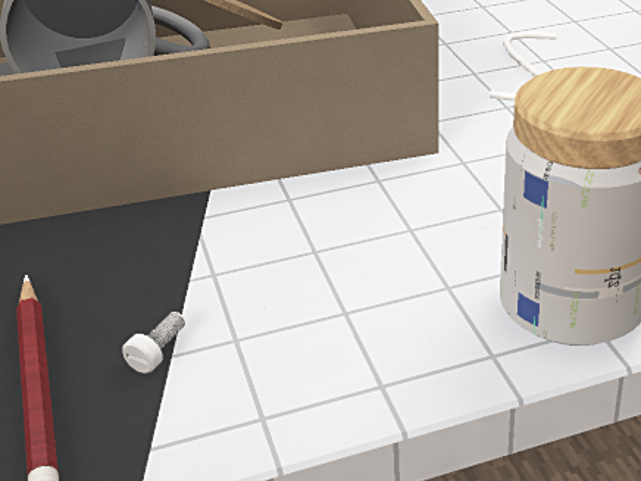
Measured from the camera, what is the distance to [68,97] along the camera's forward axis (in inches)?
18.64

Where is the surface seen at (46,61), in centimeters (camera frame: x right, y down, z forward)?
(-15.4, -10.2, 57.6)

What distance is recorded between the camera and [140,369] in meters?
0.408

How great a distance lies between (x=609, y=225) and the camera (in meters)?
0.362

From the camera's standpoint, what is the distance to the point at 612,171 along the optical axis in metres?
0.353

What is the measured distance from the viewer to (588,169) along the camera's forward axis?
353 mm

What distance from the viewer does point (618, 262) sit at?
0.373 metres

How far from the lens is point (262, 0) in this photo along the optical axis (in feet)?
2.196

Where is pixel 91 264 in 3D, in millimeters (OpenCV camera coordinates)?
(-105, 10, 472)

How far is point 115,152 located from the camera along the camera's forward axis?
494 mm

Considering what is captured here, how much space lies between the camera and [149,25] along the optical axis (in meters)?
0.530
